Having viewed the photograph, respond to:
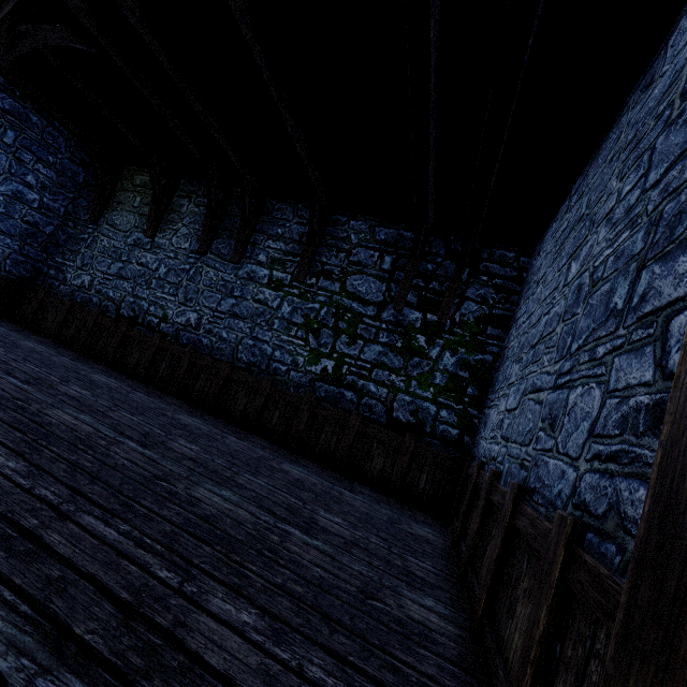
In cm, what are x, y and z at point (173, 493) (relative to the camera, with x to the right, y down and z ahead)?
(-144, 127, 291)

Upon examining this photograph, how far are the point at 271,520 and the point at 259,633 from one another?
138 centimetres

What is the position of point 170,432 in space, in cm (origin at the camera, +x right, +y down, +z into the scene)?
(-231, 118, 457)

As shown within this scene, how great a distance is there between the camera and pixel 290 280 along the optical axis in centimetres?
755

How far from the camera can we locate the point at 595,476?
169 cm

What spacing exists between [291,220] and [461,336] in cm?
458

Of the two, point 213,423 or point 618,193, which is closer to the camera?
point 618,193

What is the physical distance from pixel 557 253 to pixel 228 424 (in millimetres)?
5903

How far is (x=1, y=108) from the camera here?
7.71 metres

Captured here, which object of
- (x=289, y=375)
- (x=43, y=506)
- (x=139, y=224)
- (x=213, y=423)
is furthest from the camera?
(x=139, y=224)

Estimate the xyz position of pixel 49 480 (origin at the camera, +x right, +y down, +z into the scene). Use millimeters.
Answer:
(-2052, 956, 2400)

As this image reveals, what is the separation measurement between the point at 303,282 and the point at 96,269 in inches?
229

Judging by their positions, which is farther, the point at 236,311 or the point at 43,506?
the point at 236,311

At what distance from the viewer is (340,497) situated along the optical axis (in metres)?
4.58

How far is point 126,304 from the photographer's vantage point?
8.45 m

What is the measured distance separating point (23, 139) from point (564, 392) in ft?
39.6

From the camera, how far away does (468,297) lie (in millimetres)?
6574

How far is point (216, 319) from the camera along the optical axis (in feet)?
25.5

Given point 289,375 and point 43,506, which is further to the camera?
point 289,375

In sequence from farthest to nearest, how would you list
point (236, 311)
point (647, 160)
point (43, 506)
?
point (236, 311), point (647, 160), point (43, 506)

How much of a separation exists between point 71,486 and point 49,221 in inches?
389

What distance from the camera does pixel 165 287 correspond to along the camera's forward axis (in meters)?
8.29

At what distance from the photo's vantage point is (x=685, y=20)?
2564 millimetres
